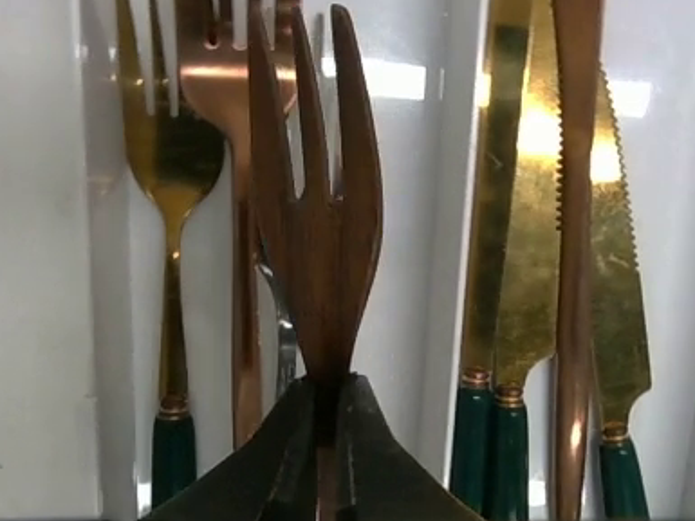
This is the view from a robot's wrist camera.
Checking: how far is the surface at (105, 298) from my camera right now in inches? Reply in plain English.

Measured from the camera, the surface at (105, 298) is 7.3in away.

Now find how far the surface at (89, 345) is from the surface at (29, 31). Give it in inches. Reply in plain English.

The 3D distance between the surface at (29, 31) and the surface at (89, 345) comes to 3.1in.

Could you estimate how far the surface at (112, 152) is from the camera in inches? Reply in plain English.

The distance between the lens and the surface at (112, 152) is 7.0in.

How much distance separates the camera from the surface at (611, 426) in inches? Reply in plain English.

In camera coordinates, the surface at (611, 426) has a depth of 7.6in.

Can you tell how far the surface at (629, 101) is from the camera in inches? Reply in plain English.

From the lens, the surface at (629, 101) is about 7.1in away.

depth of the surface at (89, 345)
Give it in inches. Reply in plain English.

The photo places the surface at (89, 345) at a depth of 7.4in.

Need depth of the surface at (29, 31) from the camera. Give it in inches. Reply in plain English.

The depth of the surface at (29, 31) is 6.8in.

